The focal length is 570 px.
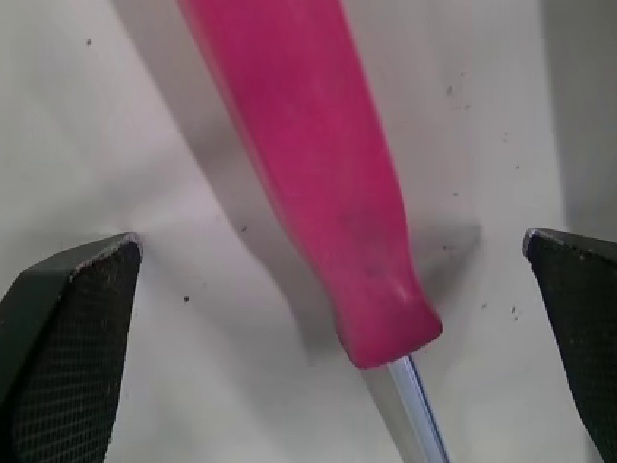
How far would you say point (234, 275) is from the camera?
0.344 feet

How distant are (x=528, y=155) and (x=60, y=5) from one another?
0.270 feet

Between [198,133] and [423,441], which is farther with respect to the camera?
[423,441]

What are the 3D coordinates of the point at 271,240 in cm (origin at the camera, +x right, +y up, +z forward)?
(-0.7, -0.1, 10.3)

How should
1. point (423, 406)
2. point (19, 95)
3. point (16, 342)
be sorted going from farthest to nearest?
1. point (423, 406)
2. point (19, 95)
3. point (16, 342)

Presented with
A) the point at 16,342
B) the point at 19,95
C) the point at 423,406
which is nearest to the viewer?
the point at 16,342

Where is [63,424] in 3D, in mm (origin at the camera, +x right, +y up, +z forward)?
(-29, -23, 68)

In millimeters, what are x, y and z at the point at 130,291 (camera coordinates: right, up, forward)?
(-29, -10, 93)

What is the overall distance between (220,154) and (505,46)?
0.051 m

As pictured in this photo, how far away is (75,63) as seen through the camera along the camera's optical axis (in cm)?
8.5

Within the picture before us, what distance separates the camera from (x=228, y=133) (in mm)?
94

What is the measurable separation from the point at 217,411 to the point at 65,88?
68 millimetres

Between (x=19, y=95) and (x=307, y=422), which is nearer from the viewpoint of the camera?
(x=19, y=95)

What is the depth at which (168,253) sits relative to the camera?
10.1 cm

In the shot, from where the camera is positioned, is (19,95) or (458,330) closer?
(19,95)

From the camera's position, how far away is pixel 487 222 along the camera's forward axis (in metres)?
0.110

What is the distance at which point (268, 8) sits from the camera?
7.0 centimetres

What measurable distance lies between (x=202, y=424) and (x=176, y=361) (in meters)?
0.016

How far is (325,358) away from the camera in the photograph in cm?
11.5

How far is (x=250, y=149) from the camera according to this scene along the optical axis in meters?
0.081

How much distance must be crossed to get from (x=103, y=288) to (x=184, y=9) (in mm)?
40

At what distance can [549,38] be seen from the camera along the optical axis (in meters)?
0.097

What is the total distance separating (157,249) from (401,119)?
0.159ft
